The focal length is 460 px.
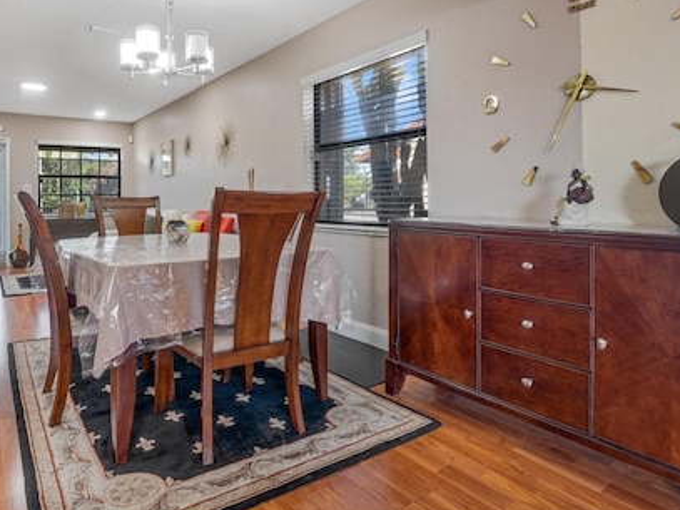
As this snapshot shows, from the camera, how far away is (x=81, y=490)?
1593 mm

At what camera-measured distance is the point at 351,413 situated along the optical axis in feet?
7.49

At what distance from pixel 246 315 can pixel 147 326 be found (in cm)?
38

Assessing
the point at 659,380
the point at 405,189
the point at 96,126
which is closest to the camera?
the point at 659,380

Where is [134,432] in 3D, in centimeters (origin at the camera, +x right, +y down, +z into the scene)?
(-90, 76, 199)

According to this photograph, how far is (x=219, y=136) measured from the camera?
5166mm

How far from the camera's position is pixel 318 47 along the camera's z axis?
3.71 meters

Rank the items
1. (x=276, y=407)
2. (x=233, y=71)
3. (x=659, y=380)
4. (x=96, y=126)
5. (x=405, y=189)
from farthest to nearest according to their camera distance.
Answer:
1. (x=96, y=126)
2. (x=233, y=71)
3. (x=405, y=189)
4. (x=276, y=407)
5. (x=659, y=380)

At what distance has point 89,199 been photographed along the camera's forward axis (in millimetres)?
8038

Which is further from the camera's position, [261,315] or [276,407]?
[276,407]

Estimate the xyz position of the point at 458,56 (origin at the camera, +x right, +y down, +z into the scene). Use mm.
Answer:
(690, -1187, 2742)

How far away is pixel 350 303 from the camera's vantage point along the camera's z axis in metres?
2.36

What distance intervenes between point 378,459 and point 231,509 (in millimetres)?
620

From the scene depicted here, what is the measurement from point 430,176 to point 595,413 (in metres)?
1.62

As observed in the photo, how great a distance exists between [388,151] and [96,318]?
88.6 inches

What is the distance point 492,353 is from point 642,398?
537 mm

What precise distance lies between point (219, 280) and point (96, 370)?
0.57 m

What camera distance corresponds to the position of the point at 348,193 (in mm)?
3667

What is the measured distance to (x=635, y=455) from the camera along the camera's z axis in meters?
1.74

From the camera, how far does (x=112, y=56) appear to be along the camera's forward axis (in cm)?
425

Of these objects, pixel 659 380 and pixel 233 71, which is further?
pixel 233 71

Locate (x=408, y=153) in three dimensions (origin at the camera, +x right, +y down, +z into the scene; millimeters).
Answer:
(450, -705, 3170)

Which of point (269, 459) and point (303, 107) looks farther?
point (303, 107)
